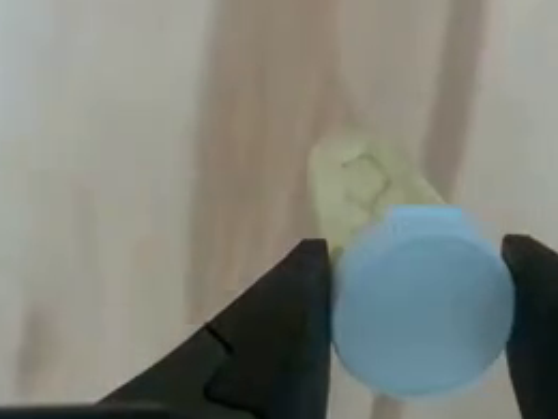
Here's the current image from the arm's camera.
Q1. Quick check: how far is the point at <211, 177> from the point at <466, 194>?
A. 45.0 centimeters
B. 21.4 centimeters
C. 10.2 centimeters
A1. C

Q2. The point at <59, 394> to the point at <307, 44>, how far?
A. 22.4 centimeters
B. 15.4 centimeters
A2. B

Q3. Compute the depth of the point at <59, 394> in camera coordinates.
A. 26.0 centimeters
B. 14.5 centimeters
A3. A

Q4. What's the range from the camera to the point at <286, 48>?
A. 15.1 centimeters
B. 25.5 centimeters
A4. B

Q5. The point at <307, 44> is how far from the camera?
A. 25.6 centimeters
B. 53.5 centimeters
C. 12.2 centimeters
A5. A

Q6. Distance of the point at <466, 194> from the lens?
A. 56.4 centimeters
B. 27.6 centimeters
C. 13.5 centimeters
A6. B

